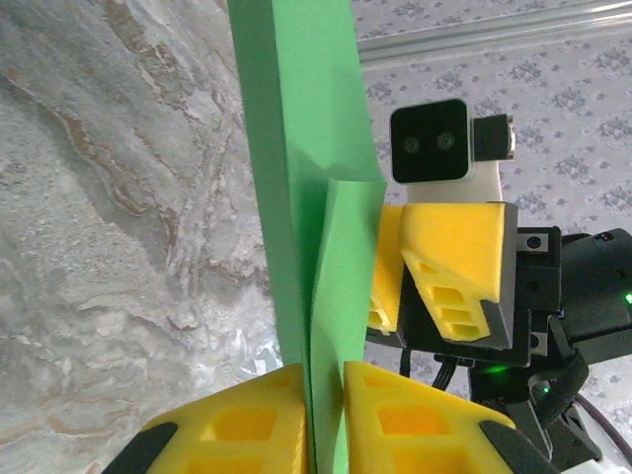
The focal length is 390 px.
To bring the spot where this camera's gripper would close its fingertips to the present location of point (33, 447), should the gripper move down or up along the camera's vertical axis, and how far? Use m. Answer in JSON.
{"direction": "down", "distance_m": 0.076}

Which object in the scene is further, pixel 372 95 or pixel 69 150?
pixel 372 95

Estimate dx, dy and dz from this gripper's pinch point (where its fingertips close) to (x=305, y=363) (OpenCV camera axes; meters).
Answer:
(-0.004, -0.010, -0.017)

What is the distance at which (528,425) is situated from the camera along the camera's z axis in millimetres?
229

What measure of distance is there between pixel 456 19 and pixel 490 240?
67.2 centimetres

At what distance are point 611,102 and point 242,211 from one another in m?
0.629

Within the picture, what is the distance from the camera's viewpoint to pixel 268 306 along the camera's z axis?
47.8 cm

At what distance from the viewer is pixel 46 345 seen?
0.692ft

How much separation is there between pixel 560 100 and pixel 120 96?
68.0 centimetres

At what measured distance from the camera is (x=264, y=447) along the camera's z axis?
58 mm

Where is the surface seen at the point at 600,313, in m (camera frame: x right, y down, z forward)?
(0.160, 0.043, 0.219)

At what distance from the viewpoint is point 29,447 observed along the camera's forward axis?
201 millimetres

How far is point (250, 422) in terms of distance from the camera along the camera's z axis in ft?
0.234

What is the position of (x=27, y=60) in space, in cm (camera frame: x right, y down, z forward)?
(-15.6, -9.4, 20.4)

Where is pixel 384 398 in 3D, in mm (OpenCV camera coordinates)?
(12, 29, 71)

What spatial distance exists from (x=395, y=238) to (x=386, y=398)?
10.0 centimetres

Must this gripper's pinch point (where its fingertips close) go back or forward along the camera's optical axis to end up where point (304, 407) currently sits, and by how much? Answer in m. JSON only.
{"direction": "back", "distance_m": 0.024}

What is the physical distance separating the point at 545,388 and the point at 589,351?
0.121 ft

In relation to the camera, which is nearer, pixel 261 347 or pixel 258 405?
pixel 258 405

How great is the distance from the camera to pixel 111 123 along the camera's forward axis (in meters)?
0.256

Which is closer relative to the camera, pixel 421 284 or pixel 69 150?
pixel 421 284

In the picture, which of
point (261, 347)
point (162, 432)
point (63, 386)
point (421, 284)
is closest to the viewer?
point (162, 432)

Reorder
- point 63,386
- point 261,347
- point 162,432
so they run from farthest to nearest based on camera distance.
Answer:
point 261,347 > point 63,386 > point 162,432

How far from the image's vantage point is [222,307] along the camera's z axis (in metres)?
0.381

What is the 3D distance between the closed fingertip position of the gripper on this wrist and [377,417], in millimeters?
28

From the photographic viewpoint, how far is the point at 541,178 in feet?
2.135

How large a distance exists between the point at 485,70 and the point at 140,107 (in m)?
0.618
